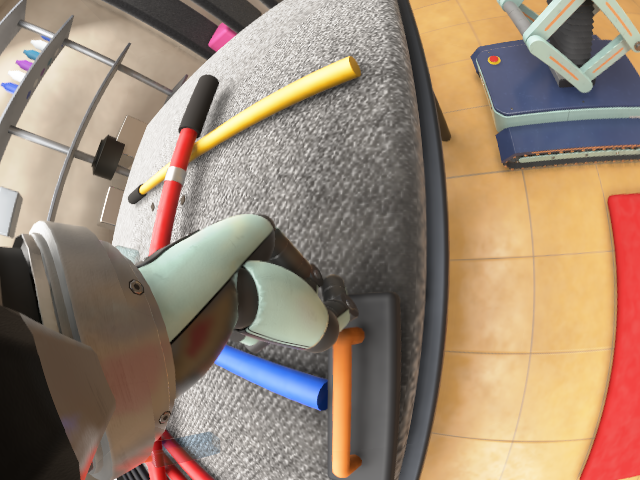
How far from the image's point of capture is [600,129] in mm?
441

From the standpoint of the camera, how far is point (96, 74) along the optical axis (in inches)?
52.24

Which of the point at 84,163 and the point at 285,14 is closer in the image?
the point at 285,14

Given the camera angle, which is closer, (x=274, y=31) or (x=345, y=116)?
(x=345, y=116)

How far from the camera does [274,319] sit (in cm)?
8.9

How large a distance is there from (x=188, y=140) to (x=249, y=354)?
1.180ft

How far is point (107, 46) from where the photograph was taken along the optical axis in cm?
134.0

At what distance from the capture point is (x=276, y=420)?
0.722 ft

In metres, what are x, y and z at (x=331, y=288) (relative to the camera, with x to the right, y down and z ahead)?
(0.007, 0.029, 0.160)

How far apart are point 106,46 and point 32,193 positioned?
4.494 ft

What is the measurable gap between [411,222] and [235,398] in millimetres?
263

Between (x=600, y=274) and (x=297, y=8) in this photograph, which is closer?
(x=297, y=8)

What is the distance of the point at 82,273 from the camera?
34 millimetres

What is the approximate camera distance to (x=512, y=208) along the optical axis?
0.72 metres

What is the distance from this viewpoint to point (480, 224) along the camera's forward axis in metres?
0.78

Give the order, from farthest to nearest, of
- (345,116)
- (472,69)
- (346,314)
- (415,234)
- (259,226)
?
(472,69)
(345,116)
(415,234)
(346,314)
(259,226)

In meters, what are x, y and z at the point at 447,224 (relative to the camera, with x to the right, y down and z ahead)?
(0.115, -0.014, 0.224)

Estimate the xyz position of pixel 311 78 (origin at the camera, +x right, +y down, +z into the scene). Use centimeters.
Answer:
(-1.0, -18.2, 26.5)

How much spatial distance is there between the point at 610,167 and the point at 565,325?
558 millimetres

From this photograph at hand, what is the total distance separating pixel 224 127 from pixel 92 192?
1.85m

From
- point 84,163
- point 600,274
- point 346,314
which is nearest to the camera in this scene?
point 346,314

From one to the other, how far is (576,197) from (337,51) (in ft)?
2.83

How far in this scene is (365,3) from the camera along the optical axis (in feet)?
0.94
